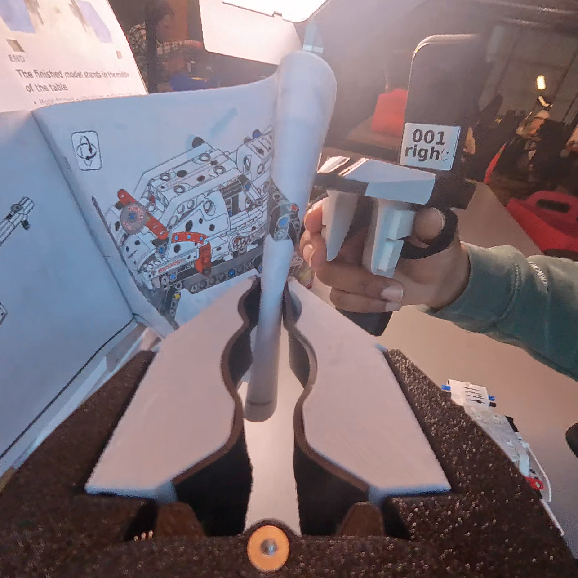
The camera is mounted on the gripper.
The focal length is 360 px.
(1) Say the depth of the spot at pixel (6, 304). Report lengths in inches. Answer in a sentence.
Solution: The z-distance from the camera to the spot at pixel (6, 304) is 6.1 inches.
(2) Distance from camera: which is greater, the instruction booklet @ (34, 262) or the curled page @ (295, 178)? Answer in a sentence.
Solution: Between the instruction booklet @ (34, 262) and the curled page @ (295, 178), the greater distance from the camera belongs to the instruction booklet.
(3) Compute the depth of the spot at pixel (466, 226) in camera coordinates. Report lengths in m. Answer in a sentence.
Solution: The range from the camera to the spot at pixel (466, 226) is 1.075 meters.
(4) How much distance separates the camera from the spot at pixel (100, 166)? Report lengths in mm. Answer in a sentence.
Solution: The z-distance from the camera to the spot at pixel (100, 166) is 207 millimeters.
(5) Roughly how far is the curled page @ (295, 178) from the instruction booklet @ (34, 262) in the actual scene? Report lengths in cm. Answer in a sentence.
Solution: In the real scene, the curled page @ (295, 178) and the instruction booklet @ (34, 262) are separated by 13.6 centimeters, point to point.
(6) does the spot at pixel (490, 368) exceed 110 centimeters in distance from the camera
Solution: no
